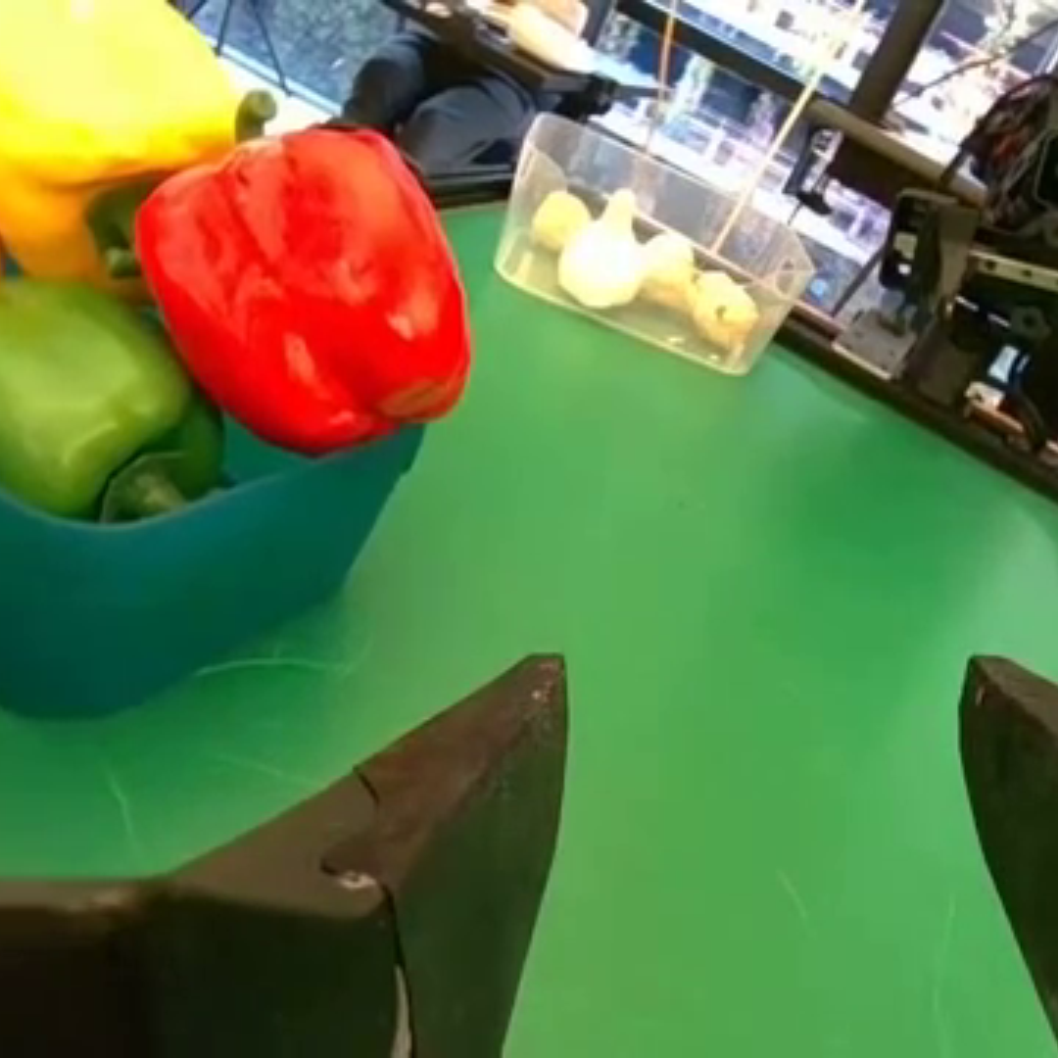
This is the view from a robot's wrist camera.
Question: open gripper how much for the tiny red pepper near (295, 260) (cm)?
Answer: 7.0 cm

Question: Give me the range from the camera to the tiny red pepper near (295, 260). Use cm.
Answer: 22.6 cm

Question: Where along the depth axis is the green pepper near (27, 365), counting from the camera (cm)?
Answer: 22.6 cm

